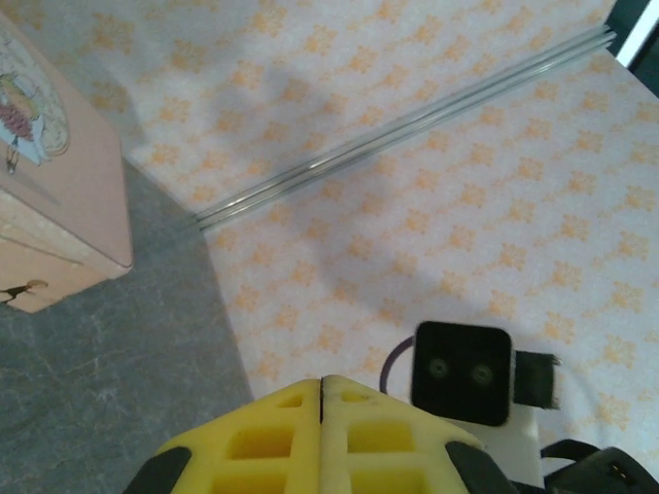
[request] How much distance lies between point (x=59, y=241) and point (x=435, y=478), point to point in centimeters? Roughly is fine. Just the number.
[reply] 28
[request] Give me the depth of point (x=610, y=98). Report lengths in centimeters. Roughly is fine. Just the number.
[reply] 80
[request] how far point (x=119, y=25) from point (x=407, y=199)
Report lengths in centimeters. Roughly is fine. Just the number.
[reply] 56
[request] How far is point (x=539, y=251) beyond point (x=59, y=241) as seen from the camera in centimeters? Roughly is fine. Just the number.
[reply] 47
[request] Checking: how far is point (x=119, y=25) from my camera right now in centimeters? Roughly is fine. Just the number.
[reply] 49
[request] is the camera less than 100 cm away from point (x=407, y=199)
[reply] Yes
